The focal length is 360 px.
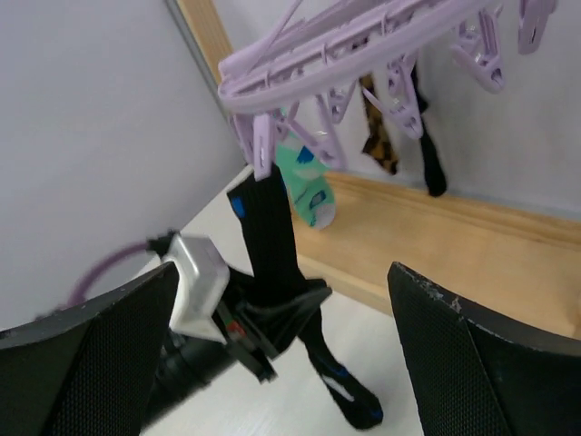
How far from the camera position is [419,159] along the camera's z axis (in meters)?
0.724

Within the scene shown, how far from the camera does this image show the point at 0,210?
2.273 feet

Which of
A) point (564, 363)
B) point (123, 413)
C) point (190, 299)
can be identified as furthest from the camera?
point (190, 299)

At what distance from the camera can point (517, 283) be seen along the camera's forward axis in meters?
0.526

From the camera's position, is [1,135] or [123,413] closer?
[123,413]

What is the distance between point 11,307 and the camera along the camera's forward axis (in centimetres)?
74.8

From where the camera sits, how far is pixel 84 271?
0.841 metres

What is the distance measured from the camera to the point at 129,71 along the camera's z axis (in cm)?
80.1

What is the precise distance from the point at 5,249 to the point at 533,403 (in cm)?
90.2

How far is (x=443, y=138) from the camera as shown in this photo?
658 mm

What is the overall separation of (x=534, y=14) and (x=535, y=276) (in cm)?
37.7

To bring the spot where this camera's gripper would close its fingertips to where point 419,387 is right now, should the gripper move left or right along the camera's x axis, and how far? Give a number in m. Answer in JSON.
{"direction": "right", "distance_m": 0.046}

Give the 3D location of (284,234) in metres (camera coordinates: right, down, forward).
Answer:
(-0.005, 0.012, 0.303)

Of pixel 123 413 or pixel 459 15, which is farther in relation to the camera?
pixel 459 15

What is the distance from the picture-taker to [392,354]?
1.709 ft

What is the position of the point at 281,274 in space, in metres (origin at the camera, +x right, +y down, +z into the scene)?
(-0.007, 0.047, 0.309)

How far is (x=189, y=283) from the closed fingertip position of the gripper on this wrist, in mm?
87

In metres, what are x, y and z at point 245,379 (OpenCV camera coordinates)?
(-0.072, 0.254, 0.569)

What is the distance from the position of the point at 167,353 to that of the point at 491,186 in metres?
0.640

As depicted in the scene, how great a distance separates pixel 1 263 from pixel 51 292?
0.120 m

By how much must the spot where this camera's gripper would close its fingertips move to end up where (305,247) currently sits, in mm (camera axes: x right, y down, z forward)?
(34, 34, 575)

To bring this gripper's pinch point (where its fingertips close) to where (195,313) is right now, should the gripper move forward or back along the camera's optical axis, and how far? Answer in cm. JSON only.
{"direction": "forward", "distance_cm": 7.9}

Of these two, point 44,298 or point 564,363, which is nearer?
point 564,363

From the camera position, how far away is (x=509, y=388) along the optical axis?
70 mm

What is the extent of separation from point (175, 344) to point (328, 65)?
240 millimetres

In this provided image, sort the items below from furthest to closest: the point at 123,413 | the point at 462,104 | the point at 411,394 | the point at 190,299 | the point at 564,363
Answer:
1. the point at 462,104
2. the point at 411,394
3. the point at 190,299
4. the point at 123,413
5. the point at 564,363

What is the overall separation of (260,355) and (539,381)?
260 mm
